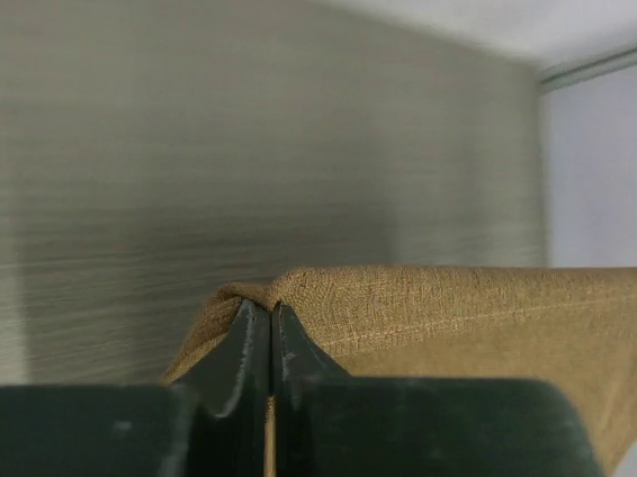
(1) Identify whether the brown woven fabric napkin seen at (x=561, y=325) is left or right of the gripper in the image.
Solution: right
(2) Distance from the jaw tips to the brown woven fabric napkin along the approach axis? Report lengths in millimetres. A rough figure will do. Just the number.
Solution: 40
